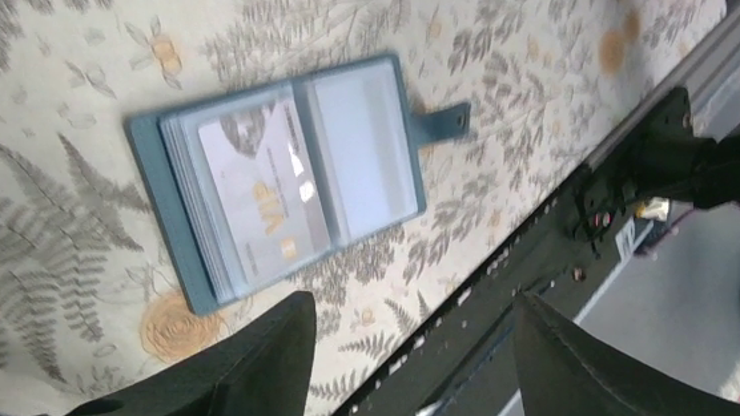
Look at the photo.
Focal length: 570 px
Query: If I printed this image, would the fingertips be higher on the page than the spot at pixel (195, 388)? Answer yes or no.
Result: yes
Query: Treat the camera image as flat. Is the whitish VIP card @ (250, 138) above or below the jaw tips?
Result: above
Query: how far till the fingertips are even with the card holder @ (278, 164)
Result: about 132 mm
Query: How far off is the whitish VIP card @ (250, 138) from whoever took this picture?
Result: about 283 mm
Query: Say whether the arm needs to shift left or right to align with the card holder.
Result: left
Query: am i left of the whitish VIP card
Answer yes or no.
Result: no
